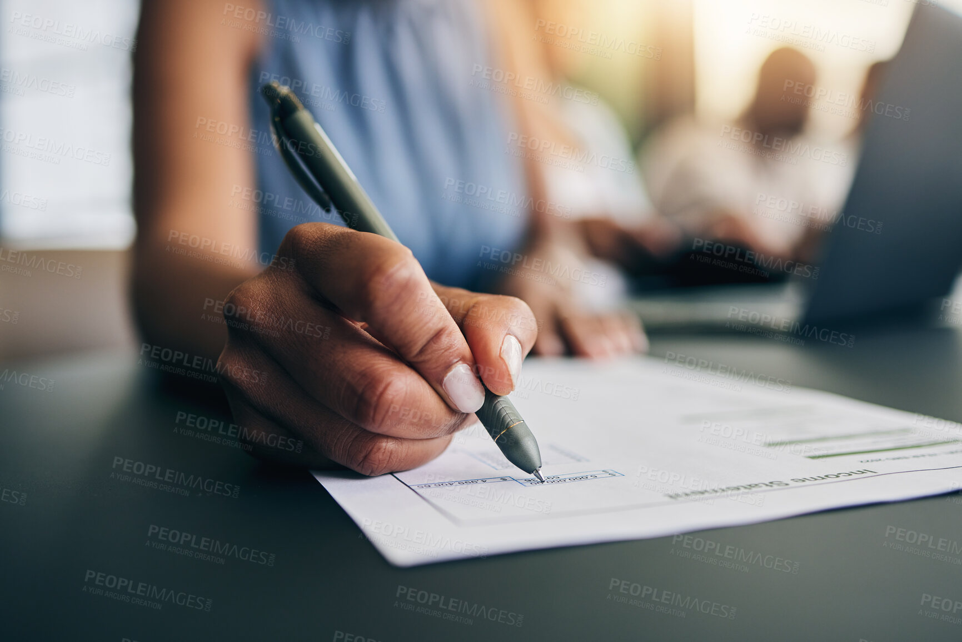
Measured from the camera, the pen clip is 214mm away.
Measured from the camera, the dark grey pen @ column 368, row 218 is 198mm away.
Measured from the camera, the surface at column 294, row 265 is 180mm away.
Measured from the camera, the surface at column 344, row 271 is 166mm away.
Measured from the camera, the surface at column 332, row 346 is 173mm away.
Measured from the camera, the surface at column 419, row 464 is 186mm away.
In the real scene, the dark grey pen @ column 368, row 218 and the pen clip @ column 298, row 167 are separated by 33mm, point to point.
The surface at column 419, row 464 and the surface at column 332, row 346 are 39mm apart.
